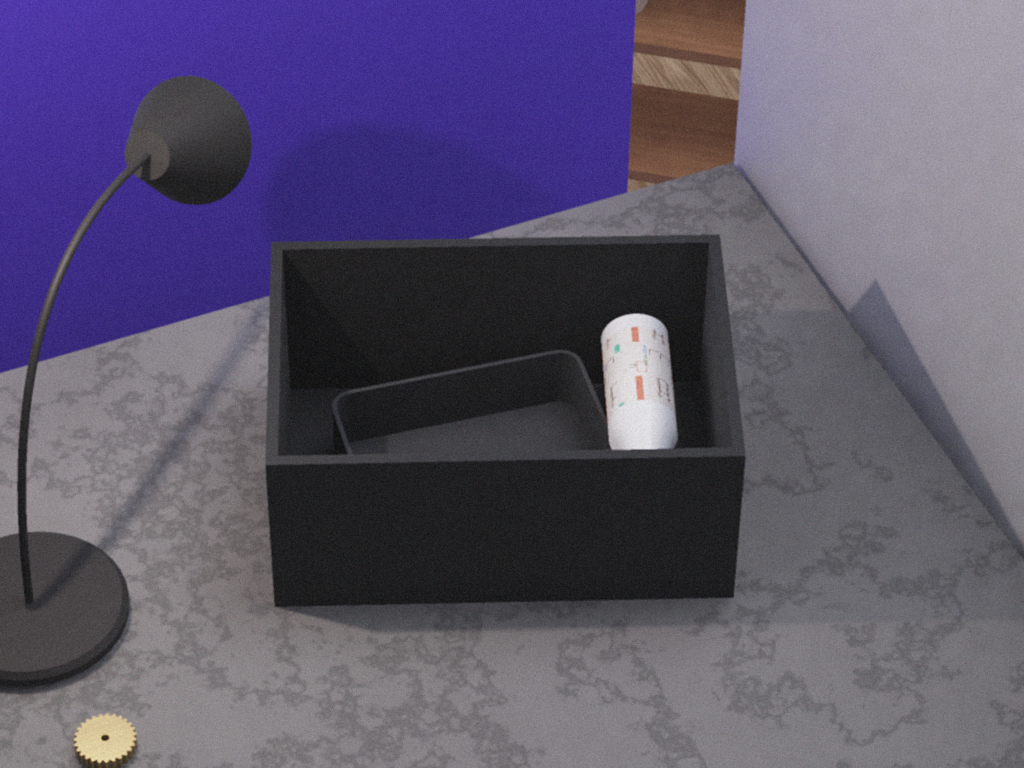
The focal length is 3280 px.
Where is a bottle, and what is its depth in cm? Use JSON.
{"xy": [638, 384], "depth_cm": 273.3}
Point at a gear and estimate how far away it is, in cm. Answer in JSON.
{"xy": [105, 742], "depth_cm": 258.8}
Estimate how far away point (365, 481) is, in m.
2.602
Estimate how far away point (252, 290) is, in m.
3.302
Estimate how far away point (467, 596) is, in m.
2.704
